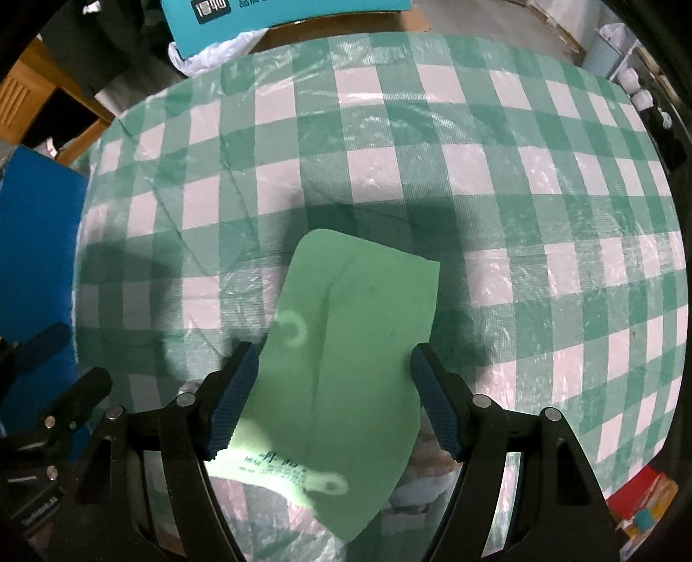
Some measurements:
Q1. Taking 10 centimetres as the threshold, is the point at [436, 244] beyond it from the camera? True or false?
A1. True

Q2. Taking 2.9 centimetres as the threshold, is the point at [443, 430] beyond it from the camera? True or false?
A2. True

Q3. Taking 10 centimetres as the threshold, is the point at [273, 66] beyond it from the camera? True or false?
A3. True

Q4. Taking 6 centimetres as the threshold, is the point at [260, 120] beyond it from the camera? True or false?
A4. True

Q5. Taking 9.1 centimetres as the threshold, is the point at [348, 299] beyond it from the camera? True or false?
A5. True

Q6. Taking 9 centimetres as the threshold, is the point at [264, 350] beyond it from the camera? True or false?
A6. True

